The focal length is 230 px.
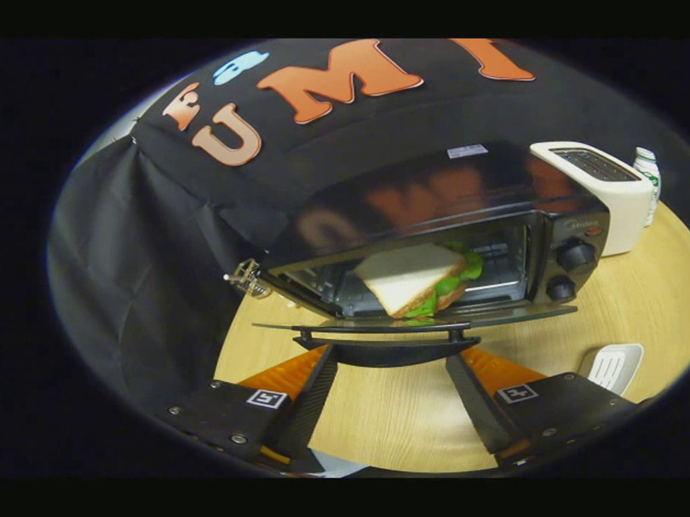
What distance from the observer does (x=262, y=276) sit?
26.2cm

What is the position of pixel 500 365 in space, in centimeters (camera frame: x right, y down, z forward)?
(8.6, 5.6, 8.3)

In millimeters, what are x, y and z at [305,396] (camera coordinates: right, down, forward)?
(-18, 62, 85)

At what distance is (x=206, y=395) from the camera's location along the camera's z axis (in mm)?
64

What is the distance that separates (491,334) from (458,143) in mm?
422

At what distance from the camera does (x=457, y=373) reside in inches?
4.06

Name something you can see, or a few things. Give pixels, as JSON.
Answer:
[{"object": "round wooden table", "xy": [640, 302]}, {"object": "white slotted spatula", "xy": [613, 365]}, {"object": "bottle", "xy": [651, 171]}, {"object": "white slot toaster", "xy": [604, 191]}, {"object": "black toaster oven", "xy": [425, 207]}]

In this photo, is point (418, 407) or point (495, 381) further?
point (418, 407)

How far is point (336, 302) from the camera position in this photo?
344 millimetres

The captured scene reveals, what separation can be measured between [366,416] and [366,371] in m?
0.069

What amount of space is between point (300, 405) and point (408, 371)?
0.210 m

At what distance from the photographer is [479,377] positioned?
0.259ft

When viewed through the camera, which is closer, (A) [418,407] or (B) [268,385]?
(B) [268,385]

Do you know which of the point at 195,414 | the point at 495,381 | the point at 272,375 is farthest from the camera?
the point at 272,375

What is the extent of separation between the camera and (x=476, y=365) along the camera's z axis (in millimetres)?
91

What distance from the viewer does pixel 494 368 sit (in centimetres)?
8.2

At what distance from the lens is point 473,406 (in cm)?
7.2

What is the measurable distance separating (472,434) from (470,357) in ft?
0.517
